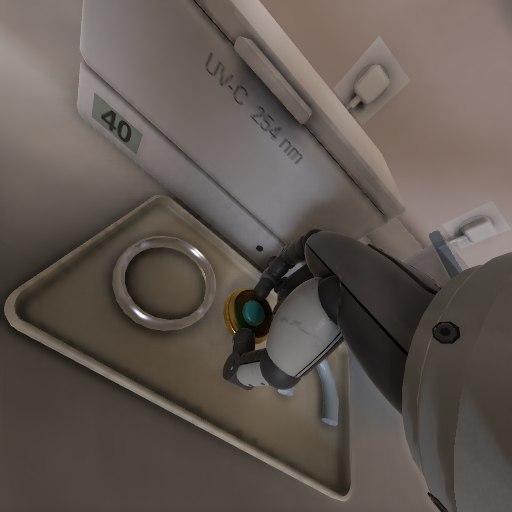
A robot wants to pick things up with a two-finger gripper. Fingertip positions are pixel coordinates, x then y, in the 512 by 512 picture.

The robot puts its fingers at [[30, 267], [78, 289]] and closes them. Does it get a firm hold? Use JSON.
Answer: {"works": true}

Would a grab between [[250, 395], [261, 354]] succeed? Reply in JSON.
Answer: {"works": false, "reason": "misses"}

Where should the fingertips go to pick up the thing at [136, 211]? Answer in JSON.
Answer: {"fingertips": [[197, 459], [220, 399]]}

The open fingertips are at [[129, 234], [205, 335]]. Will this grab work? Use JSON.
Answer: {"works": true}

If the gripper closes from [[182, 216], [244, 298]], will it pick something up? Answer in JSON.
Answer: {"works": false, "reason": "misses"}

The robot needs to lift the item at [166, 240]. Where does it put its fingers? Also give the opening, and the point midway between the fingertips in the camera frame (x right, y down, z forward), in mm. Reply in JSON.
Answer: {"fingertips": [[134, 232], [199, 341]], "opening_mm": 88, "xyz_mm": [-61, 20, 146]}

